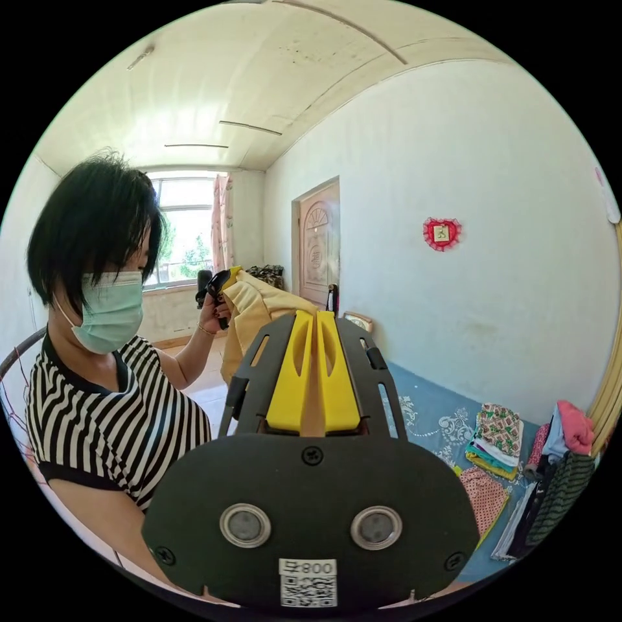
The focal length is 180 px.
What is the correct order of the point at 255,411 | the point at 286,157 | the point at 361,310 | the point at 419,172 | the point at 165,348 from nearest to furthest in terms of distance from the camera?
the point at 255,411 → the point at 419,172 → the point at 361,310 → the point at 286,157 → the point at 165,348

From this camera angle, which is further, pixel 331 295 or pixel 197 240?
pixel 197 240

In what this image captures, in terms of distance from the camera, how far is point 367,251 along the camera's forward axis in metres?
1.628

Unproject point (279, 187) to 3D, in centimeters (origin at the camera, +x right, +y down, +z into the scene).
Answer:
(-56.9, -211.9, 257.5)

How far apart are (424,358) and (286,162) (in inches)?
129.13

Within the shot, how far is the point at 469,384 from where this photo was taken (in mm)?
1028

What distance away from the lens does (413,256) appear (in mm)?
1282

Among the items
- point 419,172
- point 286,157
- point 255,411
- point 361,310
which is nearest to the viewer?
point 255,411

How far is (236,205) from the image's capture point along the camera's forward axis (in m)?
2.804

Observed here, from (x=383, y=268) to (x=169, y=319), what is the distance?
3528 mm

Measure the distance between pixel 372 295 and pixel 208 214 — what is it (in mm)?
3279

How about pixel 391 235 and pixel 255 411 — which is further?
pixel 391 235

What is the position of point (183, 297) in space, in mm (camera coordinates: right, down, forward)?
(-2382, -318, 2807)

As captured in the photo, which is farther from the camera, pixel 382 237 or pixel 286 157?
pixel 286 157

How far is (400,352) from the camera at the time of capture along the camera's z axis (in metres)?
1.514

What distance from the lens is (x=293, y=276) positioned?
2771mm

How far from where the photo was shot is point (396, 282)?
1.456 m

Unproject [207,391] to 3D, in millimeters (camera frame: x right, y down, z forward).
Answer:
(-1304, 939, 1900)

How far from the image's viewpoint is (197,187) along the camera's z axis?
8.246 ft

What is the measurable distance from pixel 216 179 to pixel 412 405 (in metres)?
4.065

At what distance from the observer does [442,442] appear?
74.6 centimetres

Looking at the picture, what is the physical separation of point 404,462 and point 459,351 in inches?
59.84

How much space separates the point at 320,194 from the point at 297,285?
1.377m
